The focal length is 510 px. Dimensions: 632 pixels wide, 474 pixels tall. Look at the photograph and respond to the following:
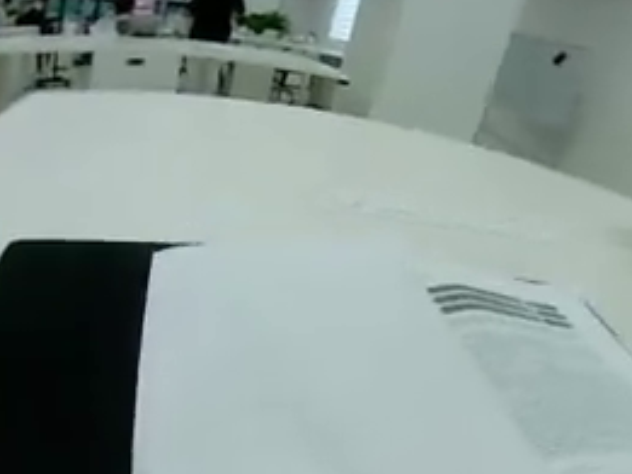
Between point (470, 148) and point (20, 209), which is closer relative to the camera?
point (20, 209)

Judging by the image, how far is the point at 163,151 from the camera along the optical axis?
57.9cm

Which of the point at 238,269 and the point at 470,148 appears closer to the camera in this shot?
the point at 238,269

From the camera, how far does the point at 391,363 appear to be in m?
0.266

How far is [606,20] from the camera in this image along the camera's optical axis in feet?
9.120

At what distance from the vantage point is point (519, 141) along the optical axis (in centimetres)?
341.6

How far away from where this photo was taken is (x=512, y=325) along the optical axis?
336 mm

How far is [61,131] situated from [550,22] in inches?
141.83

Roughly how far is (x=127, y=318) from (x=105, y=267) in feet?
0.200

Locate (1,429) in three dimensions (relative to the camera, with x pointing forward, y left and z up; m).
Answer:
(0.176, 0.136, -0.072)

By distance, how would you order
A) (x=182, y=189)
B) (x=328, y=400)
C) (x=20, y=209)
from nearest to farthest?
(x=328, y=400) → (x=20, y=209) → (x=182, y=189)

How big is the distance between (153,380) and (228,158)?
40.0 centimetres

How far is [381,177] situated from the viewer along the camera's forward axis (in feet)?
2.142

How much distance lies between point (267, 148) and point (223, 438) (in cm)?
51.5

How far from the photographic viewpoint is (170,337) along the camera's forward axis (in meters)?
0.256

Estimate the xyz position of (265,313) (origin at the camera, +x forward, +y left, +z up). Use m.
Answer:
(0.292, 0.029, -0.044)

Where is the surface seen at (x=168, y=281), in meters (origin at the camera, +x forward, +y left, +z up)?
(0.307, 0.091, -0.025)

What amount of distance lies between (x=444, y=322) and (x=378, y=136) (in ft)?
2.220

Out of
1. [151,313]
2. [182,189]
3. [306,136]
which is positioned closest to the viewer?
[151,313]

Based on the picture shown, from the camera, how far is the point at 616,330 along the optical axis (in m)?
0.405

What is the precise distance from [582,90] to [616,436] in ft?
10.701

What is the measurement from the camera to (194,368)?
0.236m

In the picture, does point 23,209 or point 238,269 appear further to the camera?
point 23,209
